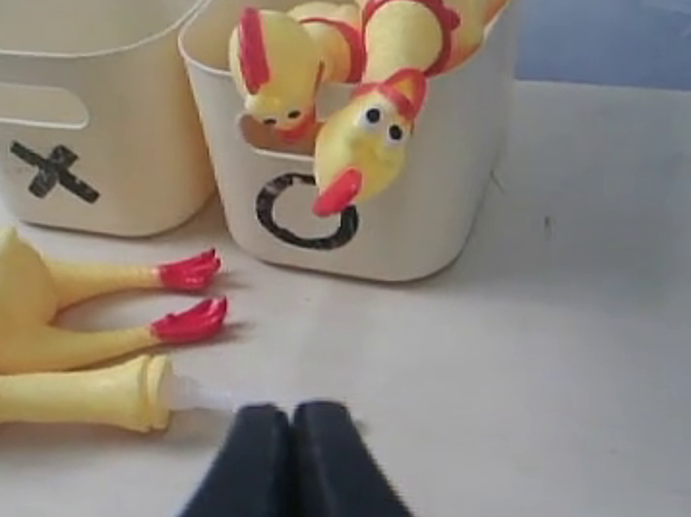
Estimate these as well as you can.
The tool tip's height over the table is 28.8cm.
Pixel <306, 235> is 3.5cm above the table.
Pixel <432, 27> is 17.0cm above the table.
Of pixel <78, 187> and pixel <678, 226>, pixel <678, 226> is lower.
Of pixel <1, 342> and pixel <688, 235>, pixel <688, 235> is lower.
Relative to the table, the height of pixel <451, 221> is 3.9cm.
